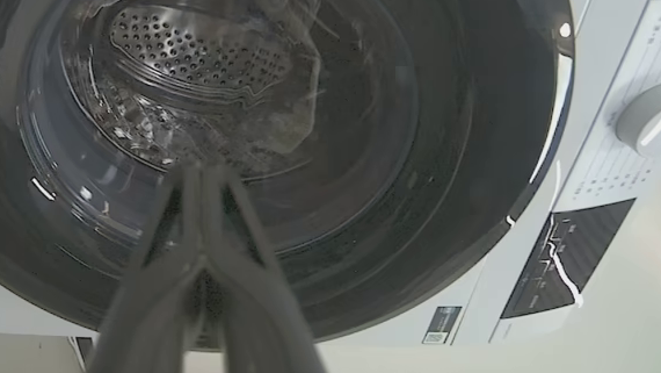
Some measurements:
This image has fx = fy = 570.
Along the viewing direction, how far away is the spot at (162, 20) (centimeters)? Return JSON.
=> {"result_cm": 43.8}
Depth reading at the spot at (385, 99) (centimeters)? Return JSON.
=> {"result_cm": 46.5}
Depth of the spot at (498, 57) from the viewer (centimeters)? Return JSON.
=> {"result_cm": 43.0}
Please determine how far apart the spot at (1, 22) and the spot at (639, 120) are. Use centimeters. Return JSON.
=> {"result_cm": 52.0}
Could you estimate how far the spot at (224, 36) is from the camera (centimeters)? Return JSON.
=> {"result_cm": 45.6}
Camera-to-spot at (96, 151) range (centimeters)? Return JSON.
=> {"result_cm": 50.2}
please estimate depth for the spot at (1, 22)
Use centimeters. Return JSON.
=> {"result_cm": 37.3}
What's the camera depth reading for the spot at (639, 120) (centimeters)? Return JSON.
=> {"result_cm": 53.2}
